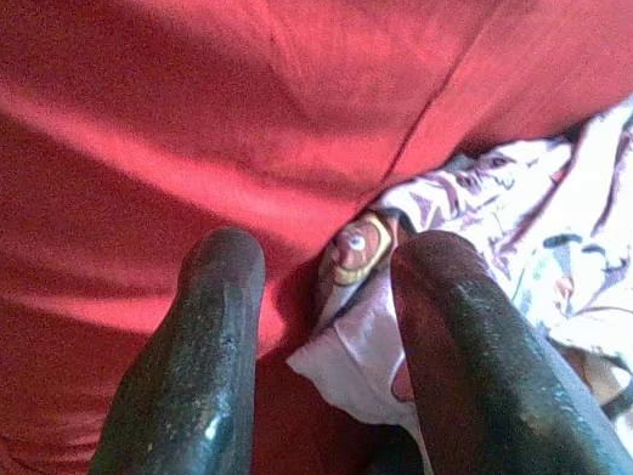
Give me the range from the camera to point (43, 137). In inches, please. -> 5.4 inches
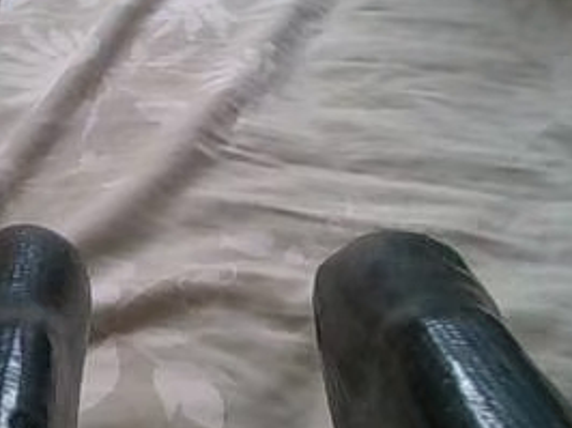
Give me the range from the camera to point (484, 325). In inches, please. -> 3.1 inches
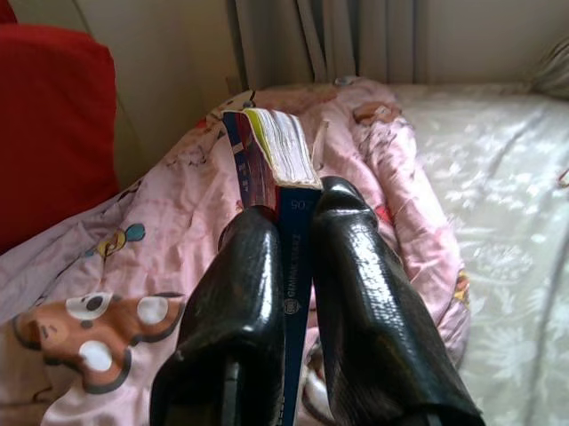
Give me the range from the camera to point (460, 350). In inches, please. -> 18.1 inches
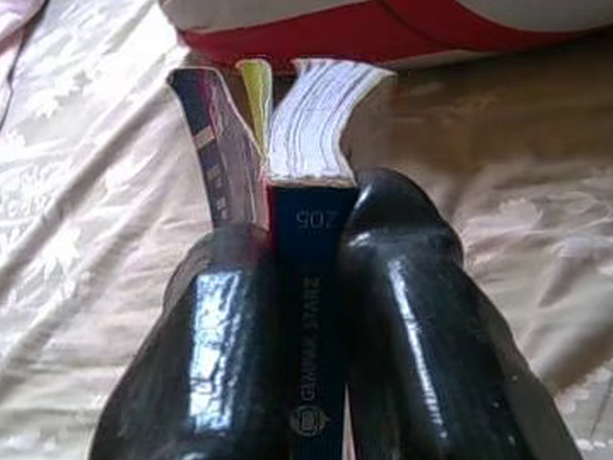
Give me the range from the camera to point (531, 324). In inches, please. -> 17.6 inches
